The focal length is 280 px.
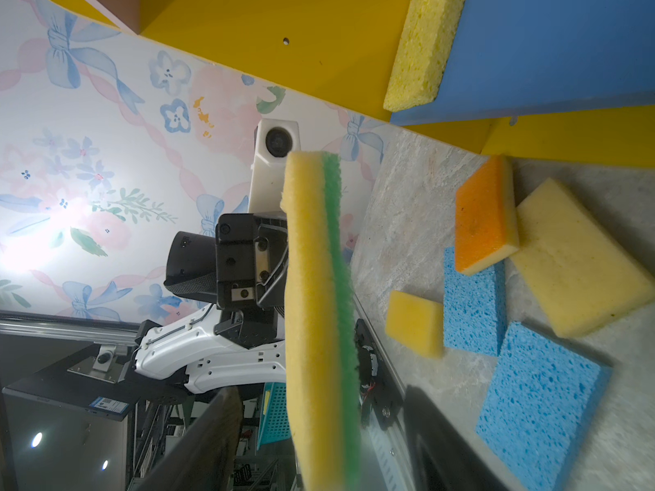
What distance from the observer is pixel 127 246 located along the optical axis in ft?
2.109

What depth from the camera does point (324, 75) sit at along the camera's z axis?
28.4 cm

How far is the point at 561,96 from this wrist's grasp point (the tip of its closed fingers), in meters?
0.171

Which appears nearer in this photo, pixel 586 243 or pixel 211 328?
pixel 586 243

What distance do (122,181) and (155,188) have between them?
0.065 m

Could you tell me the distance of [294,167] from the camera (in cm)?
10.0

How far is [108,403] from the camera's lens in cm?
60.9

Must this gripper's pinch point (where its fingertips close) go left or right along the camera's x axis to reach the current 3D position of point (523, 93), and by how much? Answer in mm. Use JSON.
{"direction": "right", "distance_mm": 113}

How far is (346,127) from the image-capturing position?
655 millimetres

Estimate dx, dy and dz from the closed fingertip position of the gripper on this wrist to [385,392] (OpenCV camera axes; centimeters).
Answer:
(10.0, 18.1, 37.2)

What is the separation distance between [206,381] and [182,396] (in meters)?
0.050

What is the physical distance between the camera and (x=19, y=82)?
48.4cm

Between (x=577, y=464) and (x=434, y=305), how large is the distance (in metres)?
0.182

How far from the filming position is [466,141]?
34.3 centimetres

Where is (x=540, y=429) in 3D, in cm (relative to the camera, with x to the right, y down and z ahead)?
(17.9, 14.5, 23.6)

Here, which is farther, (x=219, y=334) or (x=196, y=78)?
(x=196, y=78)

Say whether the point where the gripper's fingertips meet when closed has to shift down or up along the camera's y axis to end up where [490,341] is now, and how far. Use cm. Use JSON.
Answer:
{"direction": "down", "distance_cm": 4.3}

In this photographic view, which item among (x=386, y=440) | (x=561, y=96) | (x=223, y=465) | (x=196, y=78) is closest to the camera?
(x=223, y=465)

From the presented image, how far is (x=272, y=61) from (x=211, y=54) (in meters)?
0.056

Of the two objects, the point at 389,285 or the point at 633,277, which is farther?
the point at 389,285

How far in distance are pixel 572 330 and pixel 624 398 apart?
4.8 centimetres

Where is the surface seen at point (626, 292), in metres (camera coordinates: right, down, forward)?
(0.207, 0.030, 0.196)

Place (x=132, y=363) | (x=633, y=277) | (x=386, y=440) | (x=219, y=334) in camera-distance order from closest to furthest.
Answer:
(x=633, y=277) < (x=219, y=334) < (x=132, y=363) < (x=386, y=440)

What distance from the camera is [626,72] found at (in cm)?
11.4

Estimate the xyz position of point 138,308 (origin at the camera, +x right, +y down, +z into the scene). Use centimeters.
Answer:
(-50.5, 15.7, 72.1)

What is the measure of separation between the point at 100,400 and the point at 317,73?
0.776 metres

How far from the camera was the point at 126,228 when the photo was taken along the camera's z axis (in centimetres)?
62.4
